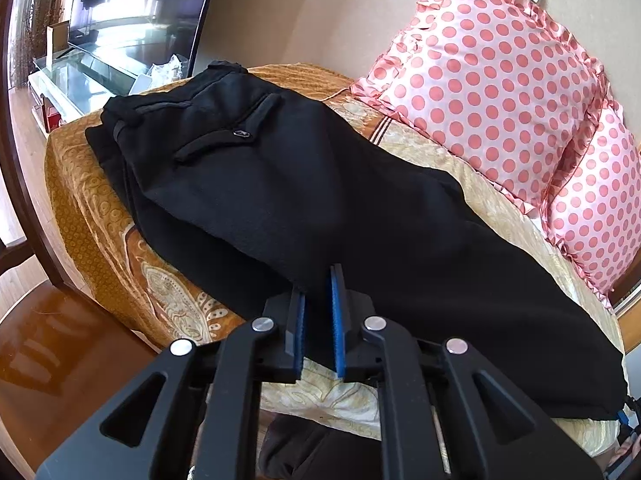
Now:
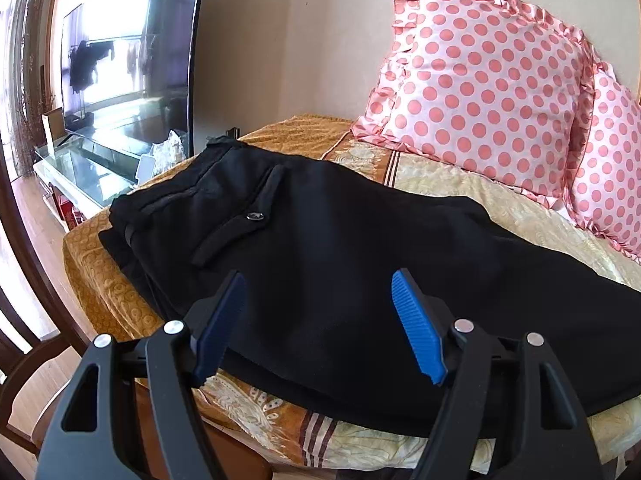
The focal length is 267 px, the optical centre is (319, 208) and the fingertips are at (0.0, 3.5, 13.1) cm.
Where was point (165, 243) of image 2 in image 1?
[152, 141]
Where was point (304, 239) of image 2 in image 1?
[284, 163]
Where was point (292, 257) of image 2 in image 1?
[269, 175]
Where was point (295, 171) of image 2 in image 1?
[288, 102]
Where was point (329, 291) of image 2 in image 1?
[298, 214]
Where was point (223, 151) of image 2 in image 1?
[223, 74]
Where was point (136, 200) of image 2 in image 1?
[131, 102]
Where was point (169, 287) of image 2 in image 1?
[145, 175]
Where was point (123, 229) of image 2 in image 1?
[113, 125]
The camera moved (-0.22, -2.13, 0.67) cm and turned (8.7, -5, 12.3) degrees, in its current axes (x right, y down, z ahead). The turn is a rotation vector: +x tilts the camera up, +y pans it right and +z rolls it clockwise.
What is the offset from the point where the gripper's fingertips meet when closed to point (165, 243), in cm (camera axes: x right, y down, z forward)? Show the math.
In image 1: (152, 141)
Lens distortion: too large to triangulate
Depth by eye ≈ 15.9 cm
Right of the camera ≈ -10.5 cm
Down from the camera ≈ 2.4 cm
From the fingertips = (right, down, depth) - fingertips = (-10.5, 2.4, 15.9) - (0.0, 3.5, 13.1) = (-10.5, -1.1, 2.8) cm
Between the fingers? no
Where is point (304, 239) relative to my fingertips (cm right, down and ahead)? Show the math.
In image 1: (284, 163)
Lens distortion: small
With the camera's turn undone = (284, 163) rotated by (-8.7, 5, -12.3) degrees = (303, 210)
Disparity in y = 210 - 239 = -29 px
Pixels from centre = 210 - 208 = 2 px
Depth = (focal length · move down - pixels from centre · move ahead) / disparity = (267 · (-2.13) - 2 · 0.67) / (-29) = (-568.71 - 1.34) / (-29) = -570.05 / (-29) = 19.7 cm
Right of the camera = (x - centre x) · depth / focal length = (304 - 319) · 19.7 / 267 = -1.1 cm
Down from the camera = (y - centre y) · depth / focal length = (239 - 208) · 19.7 / 267 = 2.3 cm
From the fingertips = (right, down, depth) - fingertips = (-1.1, 2.3, 19.7) - (0.0, 3.5, 13.1) = (-1.1, -1.2, 6.6) cm
Between the fingers? no
